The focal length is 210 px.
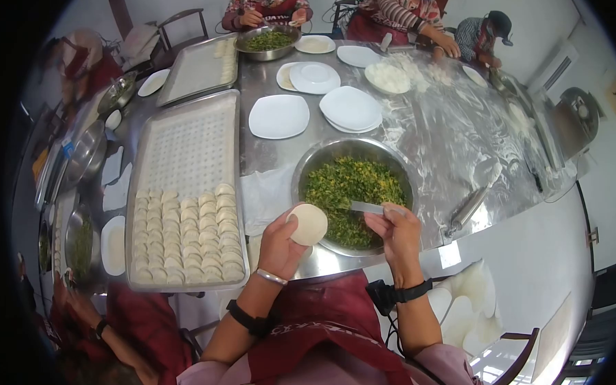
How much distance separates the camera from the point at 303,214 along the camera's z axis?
0.384 m

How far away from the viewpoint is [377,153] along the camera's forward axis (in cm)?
51.1

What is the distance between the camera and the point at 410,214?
0.361 m

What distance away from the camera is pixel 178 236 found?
469 millimetres

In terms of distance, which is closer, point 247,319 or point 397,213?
point 247,319

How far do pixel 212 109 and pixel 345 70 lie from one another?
0.530 metres

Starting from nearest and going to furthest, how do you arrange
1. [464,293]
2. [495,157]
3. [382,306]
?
[382,306]
[464,293]
[495,157]

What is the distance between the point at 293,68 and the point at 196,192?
531 millimetres

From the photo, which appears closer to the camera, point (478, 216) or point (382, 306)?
point (382, 306)

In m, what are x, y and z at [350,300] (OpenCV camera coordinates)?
(0.101, 0.272, 0.477)

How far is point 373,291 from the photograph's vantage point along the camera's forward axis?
0.328 m

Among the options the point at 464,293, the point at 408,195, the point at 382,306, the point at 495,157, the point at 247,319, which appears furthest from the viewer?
the point at 495,157

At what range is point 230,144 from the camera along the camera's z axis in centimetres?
60.1

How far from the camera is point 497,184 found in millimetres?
555

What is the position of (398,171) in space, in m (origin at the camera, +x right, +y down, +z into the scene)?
(0.223, -0.052, 0.492)

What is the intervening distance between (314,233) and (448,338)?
597mm

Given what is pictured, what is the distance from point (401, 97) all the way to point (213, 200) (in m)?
0.726

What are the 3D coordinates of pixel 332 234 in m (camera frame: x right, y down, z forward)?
(0.051, 0.089, 0.445)

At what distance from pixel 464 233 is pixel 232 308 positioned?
0.627m

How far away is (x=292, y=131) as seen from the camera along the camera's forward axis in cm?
57.7

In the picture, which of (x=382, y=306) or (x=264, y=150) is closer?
(x=382, y=306)

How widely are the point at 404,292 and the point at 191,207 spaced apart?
1.704 ft

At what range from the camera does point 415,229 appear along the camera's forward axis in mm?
329
